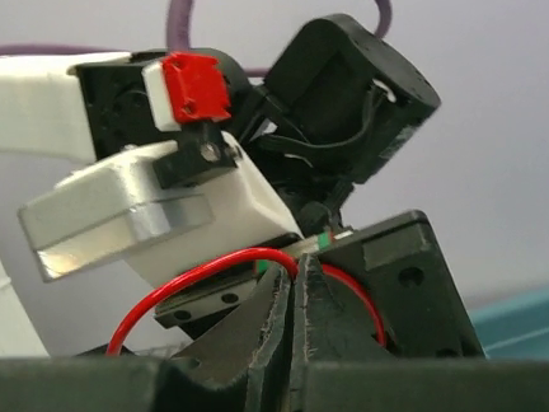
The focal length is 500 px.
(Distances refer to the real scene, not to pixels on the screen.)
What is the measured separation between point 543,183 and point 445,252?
0.534 ft

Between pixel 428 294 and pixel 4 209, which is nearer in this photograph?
pixel 428 294

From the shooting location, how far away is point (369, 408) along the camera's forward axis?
0.103 ft

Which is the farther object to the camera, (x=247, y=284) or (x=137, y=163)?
(x=247, y=284)

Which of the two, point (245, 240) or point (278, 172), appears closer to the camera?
point (245, 240)

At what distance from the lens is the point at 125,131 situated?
251 millimetres

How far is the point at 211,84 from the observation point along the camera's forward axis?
151mm

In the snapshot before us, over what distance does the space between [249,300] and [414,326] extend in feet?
0.245

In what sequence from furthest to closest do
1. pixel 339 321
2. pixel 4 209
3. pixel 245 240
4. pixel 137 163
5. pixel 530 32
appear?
pixel 4 209 > pixel 530 32 > pixel 245 240 > pixel 137 163 > pixel 339 321

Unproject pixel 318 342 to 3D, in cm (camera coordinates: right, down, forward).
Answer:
(0.7, 2.2, 8.2)

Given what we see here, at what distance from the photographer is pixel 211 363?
7.4 centimetres

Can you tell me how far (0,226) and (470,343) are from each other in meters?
0.690

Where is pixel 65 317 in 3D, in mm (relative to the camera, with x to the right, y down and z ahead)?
(-305, 163, 760)

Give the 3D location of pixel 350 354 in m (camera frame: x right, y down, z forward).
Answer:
(0.012, 0.023, 0.077)

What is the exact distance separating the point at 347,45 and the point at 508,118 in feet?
1.634

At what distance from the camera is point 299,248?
0.174 metres

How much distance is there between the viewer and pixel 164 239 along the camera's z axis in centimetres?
16.1

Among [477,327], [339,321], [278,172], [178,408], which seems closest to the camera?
[178,408]

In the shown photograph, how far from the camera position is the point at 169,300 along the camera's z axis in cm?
19.6

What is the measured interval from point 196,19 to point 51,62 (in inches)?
14.06

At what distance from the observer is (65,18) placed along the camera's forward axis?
1.983 ft

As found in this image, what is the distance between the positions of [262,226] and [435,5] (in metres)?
0.515

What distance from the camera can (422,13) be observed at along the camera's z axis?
58.4 centimetres
